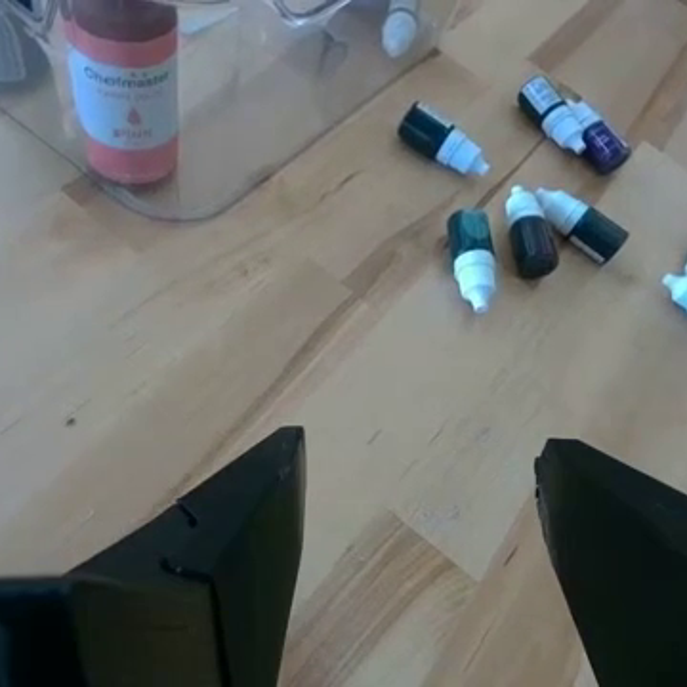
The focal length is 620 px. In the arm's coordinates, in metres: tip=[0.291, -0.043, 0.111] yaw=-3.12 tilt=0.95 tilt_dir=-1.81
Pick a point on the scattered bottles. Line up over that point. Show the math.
Scattered bottles: at (558, 218)
Going straight down, the gripper lands at: (290, 578)
Error right in the image ~ 0.115 m
Error up in the image ~ 0.168 m
Image right, in the arm's axes = (cos(yaw), sin(yaw)) = (cos(-3.12), sin(-3.12)) = (-1.000, -0.022)
Image up, in the arm's axes = (-sin(yaw), cos(yaw)) = (0.022, -1.000)
Move = error right * image right + error up * image up = 0.115 * (-1.000, -0.022) + 0.168 * (0.022, -1.000) = (-0.111, -0.171) m
New position = tip + move = (0.291, -0.043) + (-0.111, -0.171) = (0.180, -0.214) m
Length of the move = sqrt((-0.111)**2 + (-0.171)**2) = 0.204 m
Lined up before moving (within 0.02 m)? 0.204 >= 0.02, so no
